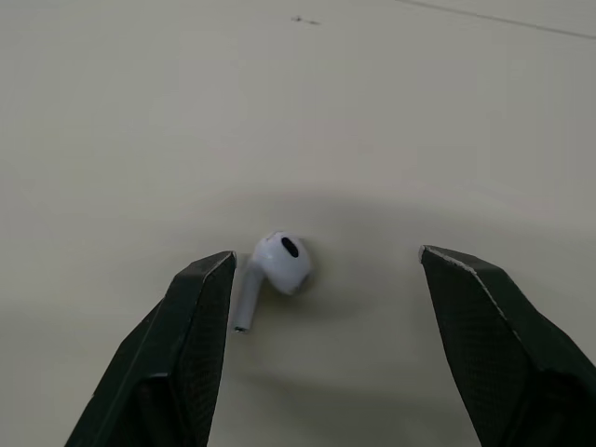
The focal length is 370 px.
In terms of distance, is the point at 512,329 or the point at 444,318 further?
the point at 444,318

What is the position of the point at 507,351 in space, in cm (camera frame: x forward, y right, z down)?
(6.4, 3.6, 2.2)

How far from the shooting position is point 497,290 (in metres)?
0.070

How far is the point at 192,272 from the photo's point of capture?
8.0 centimetres

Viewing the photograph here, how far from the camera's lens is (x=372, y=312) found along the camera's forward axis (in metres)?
0.107

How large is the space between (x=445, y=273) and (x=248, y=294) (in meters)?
0.052

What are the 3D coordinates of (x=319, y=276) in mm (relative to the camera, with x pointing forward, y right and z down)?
(112, 6, 15)

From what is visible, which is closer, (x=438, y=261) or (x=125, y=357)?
(x=125, y=357)

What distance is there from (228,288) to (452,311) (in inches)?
2.27

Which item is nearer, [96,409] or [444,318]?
[96,409]

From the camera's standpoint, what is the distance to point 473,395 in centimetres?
7.4

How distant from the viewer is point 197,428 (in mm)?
67

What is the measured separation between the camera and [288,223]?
0.390 ft

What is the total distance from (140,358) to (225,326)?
0.035 meters

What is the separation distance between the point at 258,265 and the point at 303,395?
0.120 feet

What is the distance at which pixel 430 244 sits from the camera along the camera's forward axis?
116mm

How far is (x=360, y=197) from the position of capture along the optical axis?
0.123 metres

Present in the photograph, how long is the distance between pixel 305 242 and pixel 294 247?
12mm

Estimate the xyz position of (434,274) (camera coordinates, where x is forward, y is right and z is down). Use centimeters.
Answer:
(9.6, 3.5, 1.3)

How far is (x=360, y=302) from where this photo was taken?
108 mm
